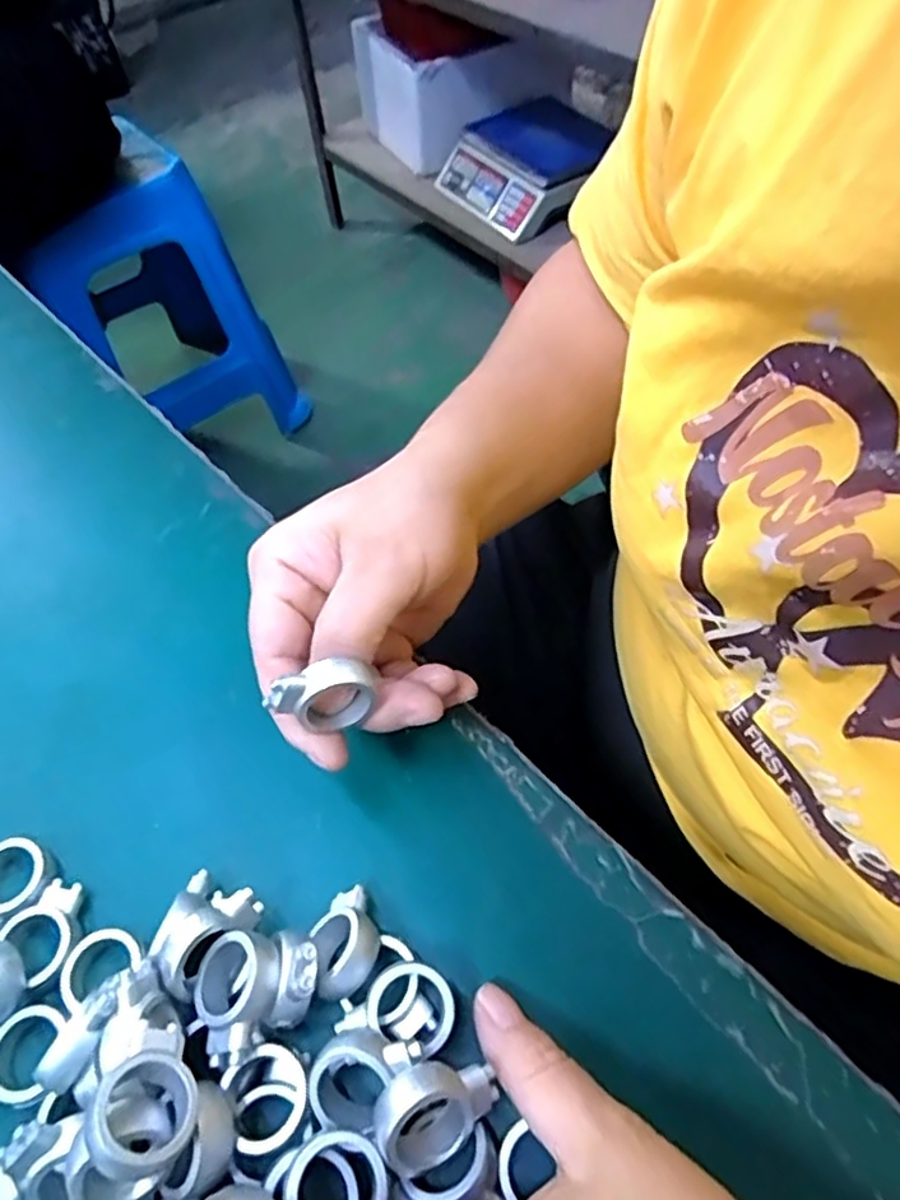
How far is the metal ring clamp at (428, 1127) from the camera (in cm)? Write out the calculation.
Endpoints: (377, 1100), (498, 1099)
True size: about 3.3 cm
Apparent size = sqrt((498 - 377)^2 + (1100 - 1099)^2) = 121 px
Focal length: about 740 px
Distance = focal length * true size / apparent size = 740 * 3.3 / 121 = 20.2 cm
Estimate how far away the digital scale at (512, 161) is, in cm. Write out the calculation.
Endpoints: (565, 103), (486, 223)
True size: about 28.3 cm
Apparent size = sqrt((565 - 486)^2 + (223 - 103)^2) = 144 px
Distance = focal length * true size / apparent size = 740 * 28.3 / 144 = 145.4 cm
